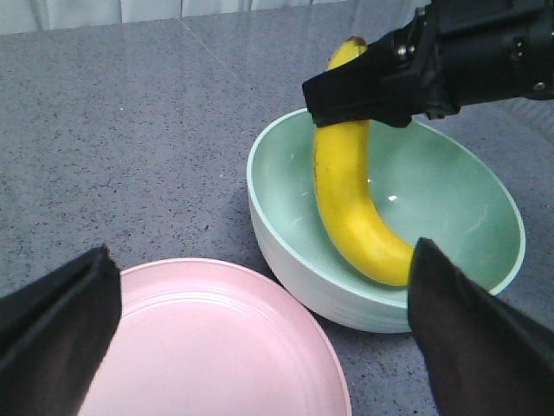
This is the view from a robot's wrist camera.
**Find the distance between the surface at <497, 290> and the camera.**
24.6 cm.

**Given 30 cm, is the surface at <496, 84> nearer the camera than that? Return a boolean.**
True

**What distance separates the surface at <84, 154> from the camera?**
40.8 cm.

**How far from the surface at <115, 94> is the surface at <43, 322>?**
45.7 cm.

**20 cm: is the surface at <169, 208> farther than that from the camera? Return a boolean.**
True

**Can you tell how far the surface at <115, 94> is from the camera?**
48.6 cm.

